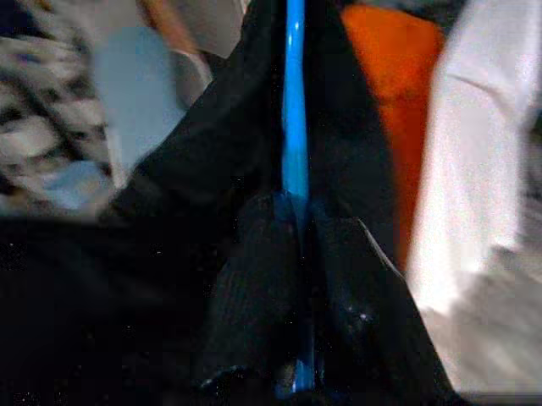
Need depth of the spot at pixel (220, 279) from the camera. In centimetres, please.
Around 6.0 cm.
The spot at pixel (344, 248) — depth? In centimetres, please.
6.6 cm.
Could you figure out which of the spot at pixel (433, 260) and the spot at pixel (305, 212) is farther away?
That would be the spot at pixel (433, 260).
